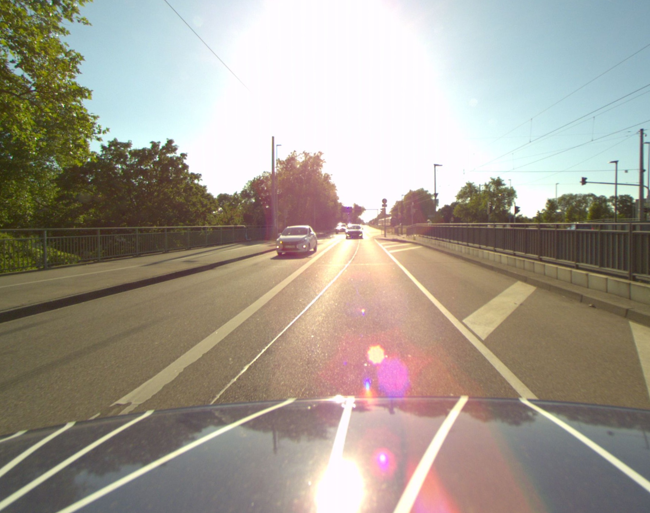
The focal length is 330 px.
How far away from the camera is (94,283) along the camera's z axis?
31.9 feet

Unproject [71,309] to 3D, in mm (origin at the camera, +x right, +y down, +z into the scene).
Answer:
(-5295, 1096, 7660)

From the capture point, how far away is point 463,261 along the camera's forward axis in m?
12.4

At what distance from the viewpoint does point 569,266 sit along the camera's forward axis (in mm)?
6831

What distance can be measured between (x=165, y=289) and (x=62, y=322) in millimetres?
3127

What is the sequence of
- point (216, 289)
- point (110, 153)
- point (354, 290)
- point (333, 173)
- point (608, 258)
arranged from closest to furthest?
point (608, 258), point (354, 290), point (216, 289), point (110, 153), point (333, 173)

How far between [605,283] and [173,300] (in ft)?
29.5

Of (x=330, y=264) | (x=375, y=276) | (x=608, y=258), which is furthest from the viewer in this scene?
(x=330, y=264)

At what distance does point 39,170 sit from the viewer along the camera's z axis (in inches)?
1170

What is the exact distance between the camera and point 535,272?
7.98m

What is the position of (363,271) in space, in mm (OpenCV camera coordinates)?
(1324, 479, 11179)

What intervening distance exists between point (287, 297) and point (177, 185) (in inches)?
1083

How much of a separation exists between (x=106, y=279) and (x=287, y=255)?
858 centimetres

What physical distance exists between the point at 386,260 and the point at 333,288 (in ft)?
18.7

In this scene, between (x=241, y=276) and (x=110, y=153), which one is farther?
(x=110, y=153)

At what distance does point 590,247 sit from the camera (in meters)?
6.12

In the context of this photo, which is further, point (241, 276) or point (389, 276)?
point (241, 276)

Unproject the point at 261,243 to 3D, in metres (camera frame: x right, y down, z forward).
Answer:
(-4.76, -1.08, 26.29)

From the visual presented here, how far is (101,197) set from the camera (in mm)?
26440

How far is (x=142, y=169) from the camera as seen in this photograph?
91.1 ft

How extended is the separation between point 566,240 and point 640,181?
41.1 m

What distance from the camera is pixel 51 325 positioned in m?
6.60

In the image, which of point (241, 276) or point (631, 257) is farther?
point (241, 276)
